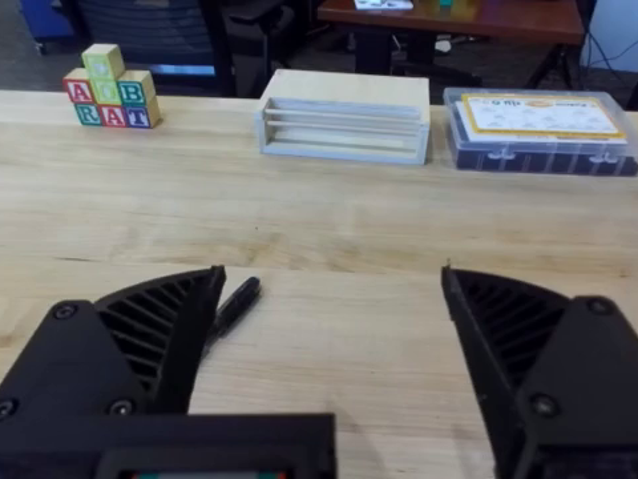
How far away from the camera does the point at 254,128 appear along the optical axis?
0.588 m

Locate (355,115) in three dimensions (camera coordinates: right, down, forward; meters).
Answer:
(0.040, -0.136, 0.530)

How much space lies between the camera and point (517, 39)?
4.073 feet

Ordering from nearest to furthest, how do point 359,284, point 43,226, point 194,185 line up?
1. point 359,284
2. point 43,226
3. point 194,185

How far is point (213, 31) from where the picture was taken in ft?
4.390

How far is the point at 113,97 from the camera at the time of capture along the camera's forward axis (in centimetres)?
56.3

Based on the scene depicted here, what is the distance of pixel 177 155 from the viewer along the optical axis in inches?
21.37

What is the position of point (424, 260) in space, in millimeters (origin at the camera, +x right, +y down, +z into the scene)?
(90, 17, 412)

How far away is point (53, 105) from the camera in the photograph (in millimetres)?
636

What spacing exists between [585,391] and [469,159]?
428mm

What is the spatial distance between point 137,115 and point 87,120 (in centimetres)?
6.6

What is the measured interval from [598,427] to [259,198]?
405 millimetres

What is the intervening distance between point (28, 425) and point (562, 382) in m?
0.118

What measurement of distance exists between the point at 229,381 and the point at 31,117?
0.479m

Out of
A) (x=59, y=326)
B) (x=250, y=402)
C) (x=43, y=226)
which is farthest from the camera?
(x=43, y=226)

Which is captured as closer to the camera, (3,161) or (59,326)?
(59,326)

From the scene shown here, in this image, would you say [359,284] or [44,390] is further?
[359,284]

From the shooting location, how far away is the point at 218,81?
1426mm

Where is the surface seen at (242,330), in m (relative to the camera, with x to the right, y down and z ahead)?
(-0.056, 0.067, 0.359)

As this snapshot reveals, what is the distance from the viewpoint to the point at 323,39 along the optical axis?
314.6cm

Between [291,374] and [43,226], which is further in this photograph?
[43,226]

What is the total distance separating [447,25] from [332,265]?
109.4 centimetres

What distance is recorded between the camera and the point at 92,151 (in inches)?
21.58
